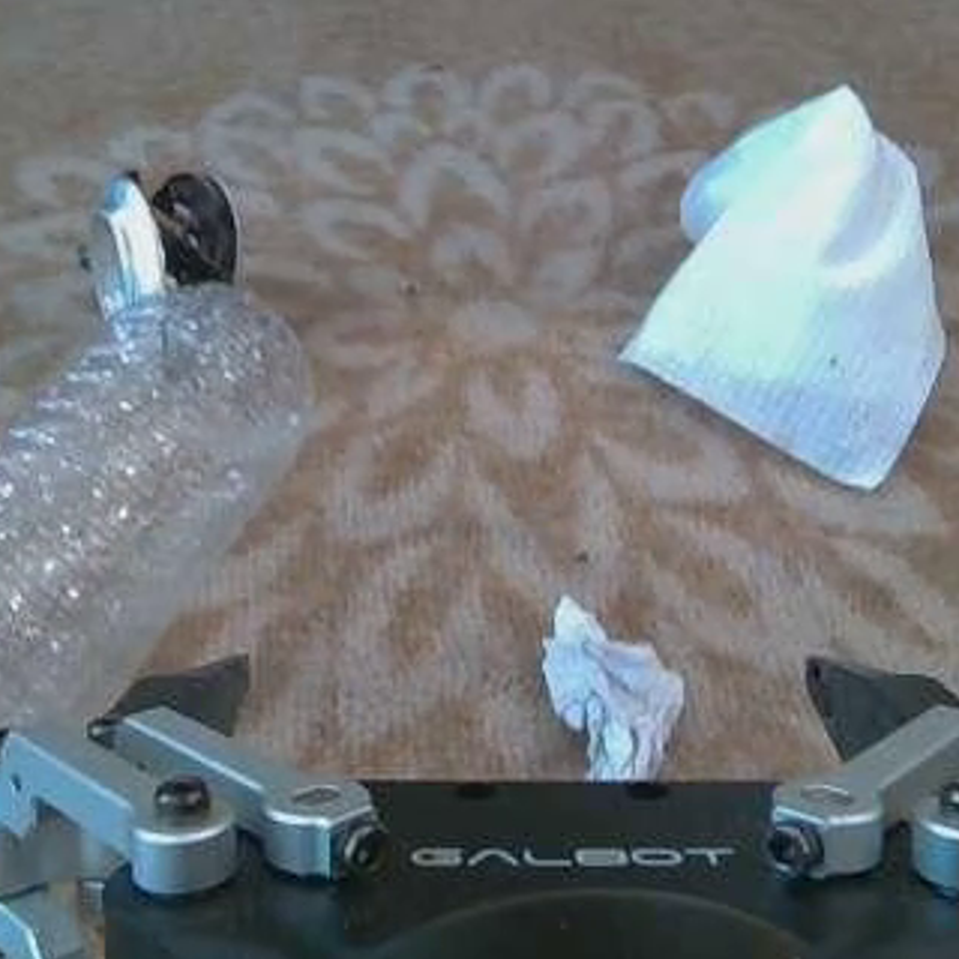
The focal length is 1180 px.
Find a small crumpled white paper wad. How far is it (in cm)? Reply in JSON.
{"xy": [609, 687], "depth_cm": 27.0}
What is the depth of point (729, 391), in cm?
35.7
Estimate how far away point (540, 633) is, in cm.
30.0
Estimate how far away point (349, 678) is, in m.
0.29
